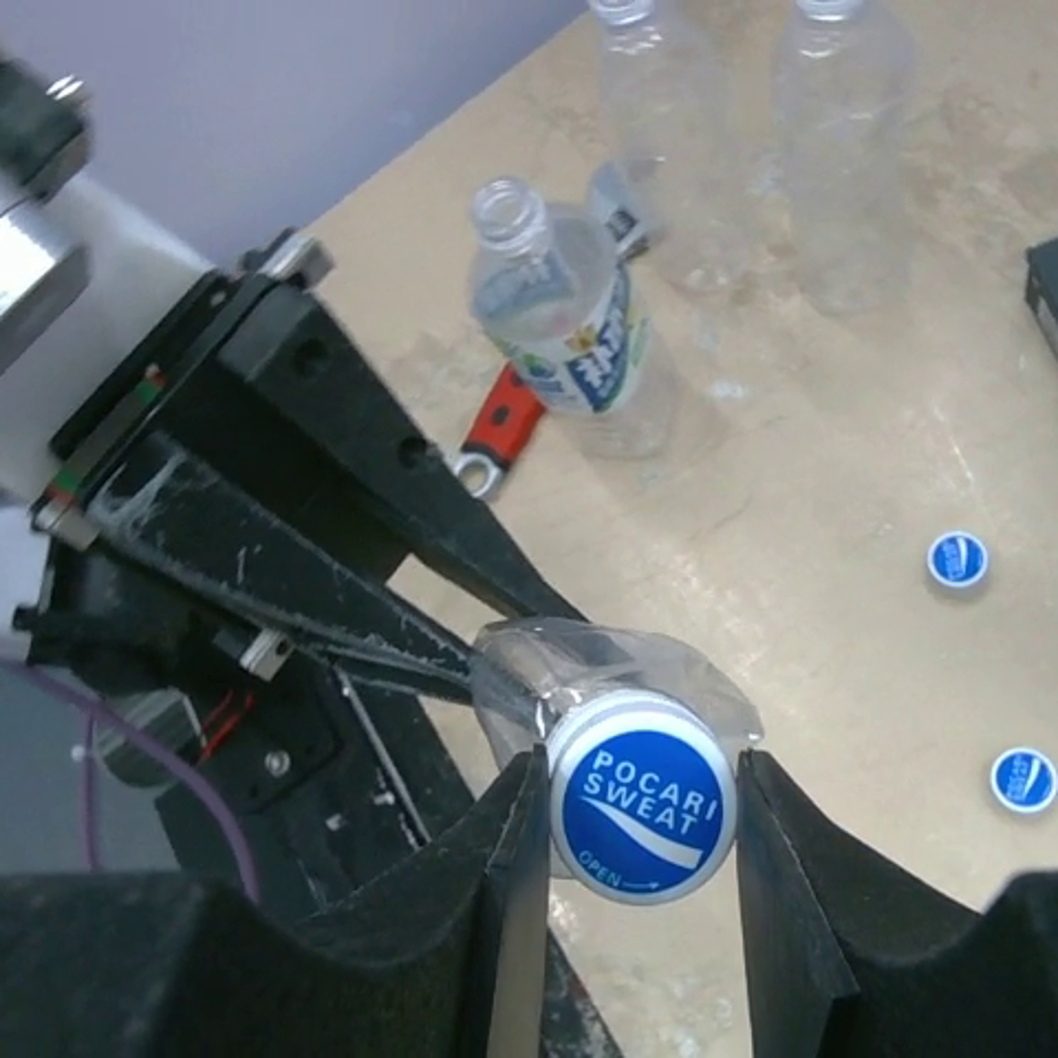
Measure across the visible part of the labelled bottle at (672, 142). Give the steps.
True span ≈ 6.5 cm
Endpoints: (616, 154), (735, 129)
Span in the image = sqrt((735 - 616)^2 + (154 - 129)^2) = 122 px
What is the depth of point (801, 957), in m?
0.073
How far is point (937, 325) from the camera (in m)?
0.538
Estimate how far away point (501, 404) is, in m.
0.582
